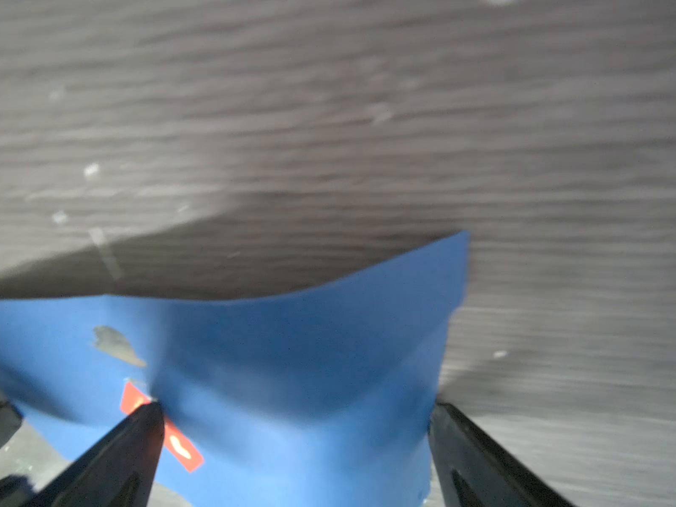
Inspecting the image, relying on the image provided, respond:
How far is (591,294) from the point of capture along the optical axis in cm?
7.5

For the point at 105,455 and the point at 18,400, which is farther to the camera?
the point at 18,400

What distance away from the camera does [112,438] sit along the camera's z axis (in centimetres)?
6.7

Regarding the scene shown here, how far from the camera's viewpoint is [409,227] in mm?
70

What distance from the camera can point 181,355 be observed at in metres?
0.088

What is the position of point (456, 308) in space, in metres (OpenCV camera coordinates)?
(0.031, 0.014, 0.079)

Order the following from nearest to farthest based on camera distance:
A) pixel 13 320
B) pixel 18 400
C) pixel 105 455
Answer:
pixel 105 455
pixel 13 320
pixel 18 400

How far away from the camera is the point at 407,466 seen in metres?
0.105

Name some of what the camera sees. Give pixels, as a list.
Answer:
- navy envelope (305, 351)

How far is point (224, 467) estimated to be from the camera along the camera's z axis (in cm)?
10.9

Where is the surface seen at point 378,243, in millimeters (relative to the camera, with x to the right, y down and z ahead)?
(10, -2, 72)

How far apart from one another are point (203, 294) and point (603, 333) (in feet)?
0.354

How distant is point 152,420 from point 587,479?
0.147 meters

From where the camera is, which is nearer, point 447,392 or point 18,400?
point 447,392

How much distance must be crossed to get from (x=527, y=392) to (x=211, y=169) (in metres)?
0.107

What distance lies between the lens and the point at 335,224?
7.0cm

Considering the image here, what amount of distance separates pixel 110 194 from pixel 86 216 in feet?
0.041

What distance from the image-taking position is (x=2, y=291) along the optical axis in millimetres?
89
